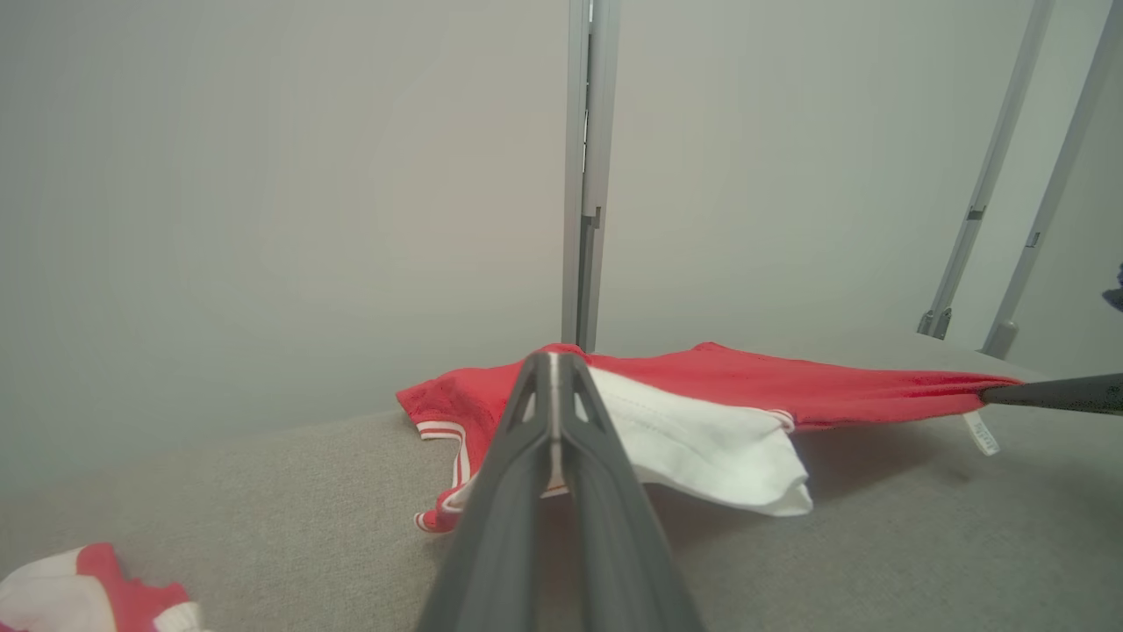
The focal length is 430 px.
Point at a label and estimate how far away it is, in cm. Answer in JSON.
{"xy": [984, 440], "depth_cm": 28.6}
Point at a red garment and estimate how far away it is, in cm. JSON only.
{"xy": [832, 396], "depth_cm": 27.8}
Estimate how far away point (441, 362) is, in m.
0.67
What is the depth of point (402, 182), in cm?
55.8
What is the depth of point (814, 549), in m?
0.24
